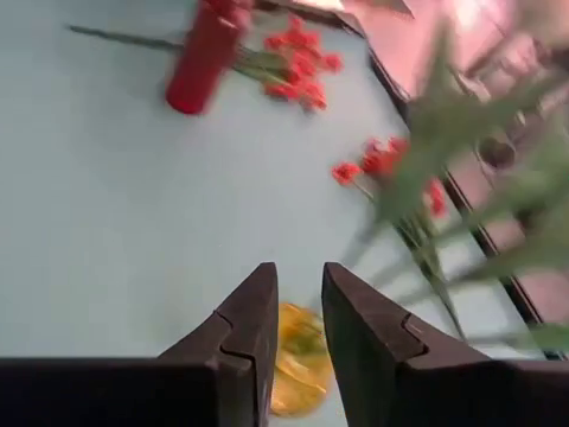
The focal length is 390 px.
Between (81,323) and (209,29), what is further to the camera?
(209,29)

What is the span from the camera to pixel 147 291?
0.999 feet

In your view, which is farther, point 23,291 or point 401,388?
point 23,291

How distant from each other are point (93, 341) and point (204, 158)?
210mm

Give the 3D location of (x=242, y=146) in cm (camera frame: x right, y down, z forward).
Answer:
(-4.9, -7.7, 44.3)

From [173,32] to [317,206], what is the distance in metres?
0.277

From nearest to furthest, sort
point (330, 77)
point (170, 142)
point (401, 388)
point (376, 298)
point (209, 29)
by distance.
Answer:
point (401, 388) → point (376, 298) → point (209, 29) → point (170, 142) → point (330, 77)

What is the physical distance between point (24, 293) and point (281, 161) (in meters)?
0.297

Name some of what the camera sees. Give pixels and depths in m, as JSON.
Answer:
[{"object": "yellow vase", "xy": [298, 344], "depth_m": 0.239}]

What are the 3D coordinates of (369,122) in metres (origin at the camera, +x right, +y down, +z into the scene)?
(0.133, -0.143, 0.613)

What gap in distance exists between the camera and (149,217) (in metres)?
0.337

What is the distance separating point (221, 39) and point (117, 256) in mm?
210

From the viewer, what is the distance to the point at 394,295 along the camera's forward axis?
455mm

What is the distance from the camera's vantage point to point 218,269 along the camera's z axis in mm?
349

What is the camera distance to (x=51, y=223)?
290 mm

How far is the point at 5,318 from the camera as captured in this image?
24.5 cm

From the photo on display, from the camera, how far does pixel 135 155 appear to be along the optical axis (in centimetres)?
36.0

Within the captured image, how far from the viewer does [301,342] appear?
241mm
